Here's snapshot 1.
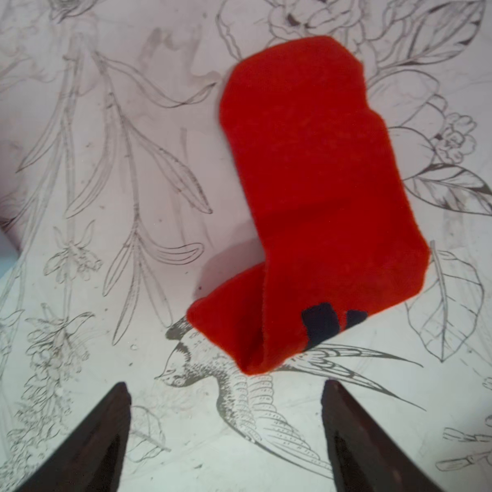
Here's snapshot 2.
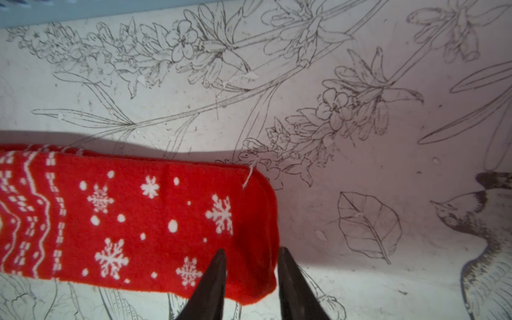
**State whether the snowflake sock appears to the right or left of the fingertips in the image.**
Left.

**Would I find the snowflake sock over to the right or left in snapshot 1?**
Right.

